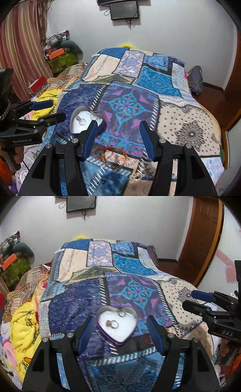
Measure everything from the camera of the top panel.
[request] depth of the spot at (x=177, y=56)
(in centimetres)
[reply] About 110.8 centimetres from the camera.
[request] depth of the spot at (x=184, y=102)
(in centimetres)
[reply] About 30.0 centimetres from the camera.
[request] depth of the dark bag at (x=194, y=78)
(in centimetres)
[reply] About 97.9 centimetres from the camera.
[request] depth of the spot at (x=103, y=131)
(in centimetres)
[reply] About 25.0 centimetres from the camera.
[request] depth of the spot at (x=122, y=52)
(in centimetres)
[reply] About 70.2 centimetres from the camera.
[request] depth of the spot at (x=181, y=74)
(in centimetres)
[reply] About 55.6 centimetres from the camera.
